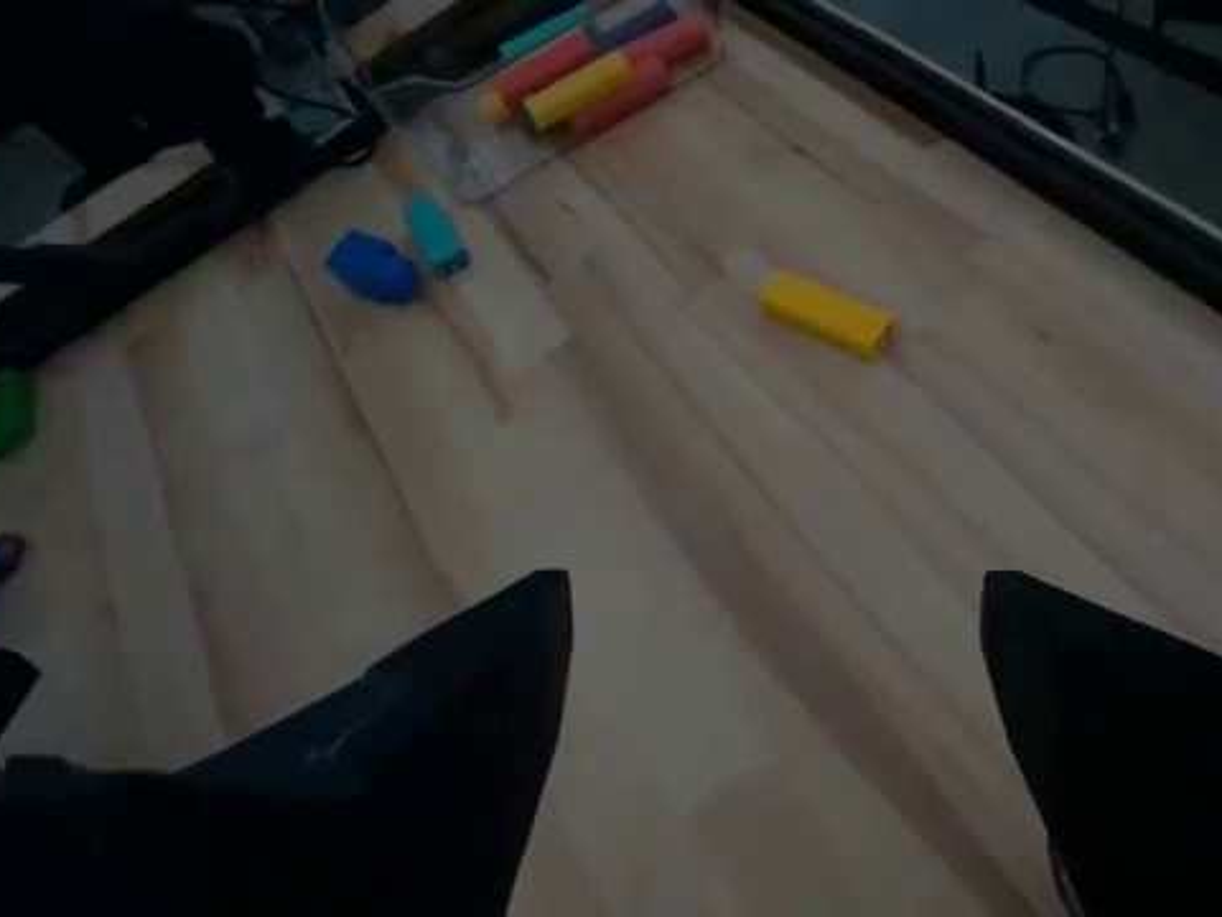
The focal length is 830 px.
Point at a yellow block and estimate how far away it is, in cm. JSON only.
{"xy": [803, 304], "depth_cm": 44.9}
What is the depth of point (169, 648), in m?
0.470
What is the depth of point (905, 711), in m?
0.348
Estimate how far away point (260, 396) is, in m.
0.553
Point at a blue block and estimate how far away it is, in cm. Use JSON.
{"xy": [372, 268], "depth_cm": 54.4}
